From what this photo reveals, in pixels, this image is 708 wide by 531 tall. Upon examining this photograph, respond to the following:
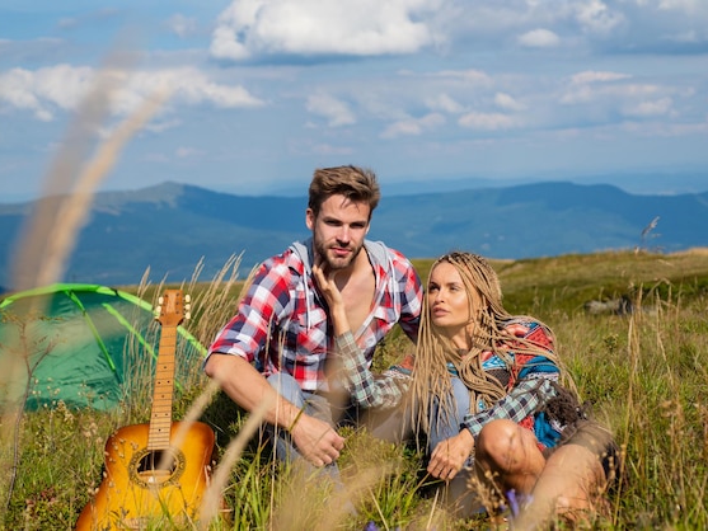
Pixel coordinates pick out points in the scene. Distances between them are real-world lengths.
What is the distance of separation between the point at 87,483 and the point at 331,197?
6.79ft

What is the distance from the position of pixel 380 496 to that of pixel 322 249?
5.31ft

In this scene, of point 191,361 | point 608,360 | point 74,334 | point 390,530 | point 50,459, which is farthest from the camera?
point 74,334

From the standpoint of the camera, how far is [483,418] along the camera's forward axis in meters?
4.16

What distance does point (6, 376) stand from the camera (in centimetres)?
105

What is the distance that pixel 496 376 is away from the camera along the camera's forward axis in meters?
4.53

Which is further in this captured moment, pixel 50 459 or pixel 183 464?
pixel 50 459

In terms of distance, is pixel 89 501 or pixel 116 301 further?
pixel 116 301

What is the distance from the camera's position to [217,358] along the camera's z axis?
14.7ft

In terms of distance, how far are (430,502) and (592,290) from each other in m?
15.3

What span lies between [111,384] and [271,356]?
420 cm

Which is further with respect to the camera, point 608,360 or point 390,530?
point 608,360

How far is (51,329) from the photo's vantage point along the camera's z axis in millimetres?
8685

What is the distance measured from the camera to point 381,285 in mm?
5202

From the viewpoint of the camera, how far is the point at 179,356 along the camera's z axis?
7.30 meters

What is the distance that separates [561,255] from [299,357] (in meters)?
34.8

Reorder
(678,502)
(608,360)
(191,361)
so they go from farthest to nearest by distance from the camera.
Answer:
1. (191,361)
2. (608,360)
3. (678,502)

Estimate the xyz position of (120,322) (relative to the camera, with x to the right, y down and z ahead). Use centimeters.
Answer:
(-258, 62, 905)

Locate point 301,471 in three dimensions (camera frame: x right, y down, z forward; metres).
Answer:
(-0.24, 0.96, 3.83)

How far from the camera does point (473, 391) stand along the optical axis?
14.7 feet

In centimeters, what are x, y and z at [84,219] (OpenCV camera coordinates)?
(-32, -6, 99)

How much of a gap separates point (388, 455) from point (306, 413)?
526 mm

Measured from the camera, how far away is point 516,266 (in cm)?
3675
